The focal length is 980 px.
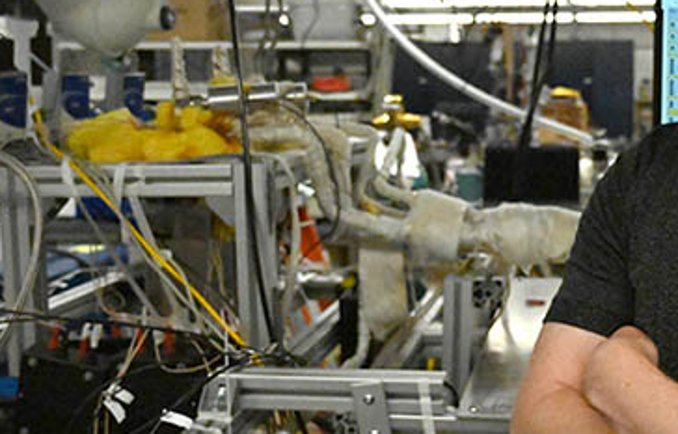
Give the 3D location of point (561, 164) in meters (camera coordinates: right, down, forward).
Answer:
(0.52, -0.12, 2.25)

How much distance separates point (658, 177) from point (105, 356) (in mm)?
953

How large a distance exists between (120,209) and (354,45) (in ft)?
14.0

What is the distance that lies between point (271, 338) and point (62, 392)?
1.12 feet

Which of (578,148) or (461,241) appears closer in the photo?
(461,241)

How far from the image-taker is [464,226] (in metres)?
1.74

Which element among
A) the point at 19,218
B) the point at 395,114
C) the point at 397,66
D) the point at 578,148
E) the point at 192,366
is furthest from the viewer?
the point at 397,66

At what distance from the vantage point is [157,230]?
6.12 feet

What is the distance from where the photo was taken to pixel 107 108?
2.13 meters

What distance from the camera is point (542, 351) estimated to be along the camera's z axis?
1.06m

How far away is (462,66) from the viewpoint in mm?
5002

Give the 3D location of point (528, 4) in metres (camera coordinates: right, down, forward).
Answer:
(1.56, -1.75, 7.99)

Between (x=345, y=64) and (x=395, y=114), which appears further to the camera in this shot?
(x=345, y=64)

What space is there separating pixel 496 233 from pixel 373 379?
1.43 feet

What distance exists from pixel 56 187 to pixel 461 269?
2.34 ft

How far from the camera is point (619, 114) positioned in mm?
6102

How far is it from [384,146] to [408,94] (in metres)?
3.46

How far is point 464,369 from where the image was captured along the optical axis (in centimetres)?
161

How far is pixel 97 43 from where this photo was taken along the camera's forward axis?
198 cm

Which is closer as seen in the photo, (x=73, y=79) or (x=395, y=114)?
(x=73, y=79)

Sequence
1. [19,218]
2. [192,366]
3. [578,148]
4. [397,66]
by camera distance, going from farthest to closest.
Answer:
[397,66], [578,148], [19,218], [192,366]

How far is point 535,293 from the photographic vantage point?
2015mm

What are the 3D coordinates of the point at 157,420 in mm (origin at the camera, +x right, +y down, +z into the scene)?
(-240, 272, 1344)
